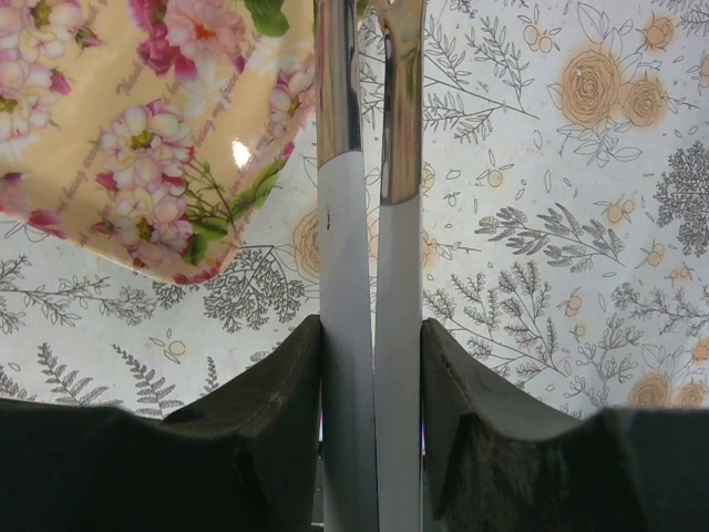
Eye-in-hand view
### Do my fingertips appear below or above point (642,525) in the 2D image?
In the 2D image, the fingertips are above point (642,525).

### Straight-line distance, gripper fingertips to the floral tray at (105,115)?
That's about 0.148 m.

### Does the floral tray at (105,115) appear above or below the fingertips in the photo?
In the photo, the floral tray at (105,115) is above the fingertips.

